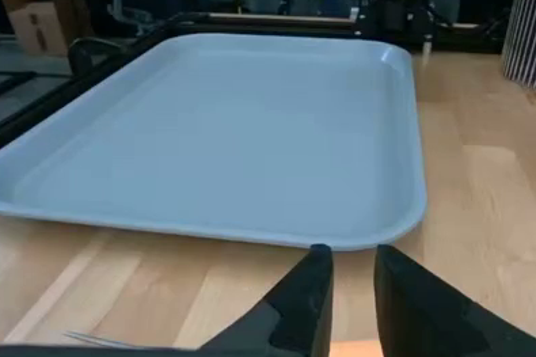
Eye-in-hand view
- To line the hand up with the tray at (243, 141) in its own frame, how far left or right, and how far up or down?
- left: 80 millimetres, then down: 52 millimetres
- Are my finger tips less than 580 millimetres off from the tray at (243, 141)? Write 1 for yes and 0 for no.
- 1
